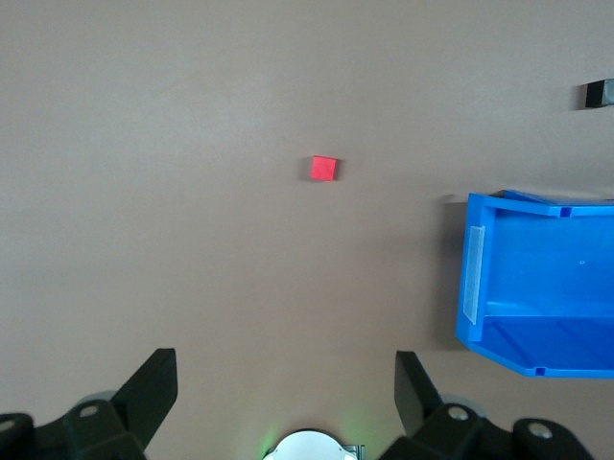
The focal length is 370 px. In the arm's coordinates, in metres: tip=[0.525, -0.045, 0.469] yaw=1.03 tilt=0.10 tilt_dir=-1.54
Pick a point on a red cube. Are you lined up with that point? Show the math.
Red cube: at (322, 167)
Going straight down, the gripper lands at: (327, 232)
Error right in the picture ≈ -0.004 m
Error up in the picture ≈ 0.105 m
Picture right, in the arm's axes = (cos(yaw), sin(yaw)) = (cos(1.03), sin(1.03)) = (0.515, 0.857)
Picture up, in the arm's axes = (-sin(yaw), cos(yaw)) = (-0.857, 0.515)
Move = error right * picture right + error up * picture up = -0.004 * (0.515, 0.857) + 0.105 * (-0.857, 0.515) = (-0.092, 0.051) m
New position = tip + move = (0.525, -0.045) + (-0.092, 0.051) = (0.433, 0.006) m
Distance to move = sqrt((-0.092)^2 + 0.051^2) = 0.105 m
Lined up (within 0.02 m)? 0.105 >= 0.02, so no
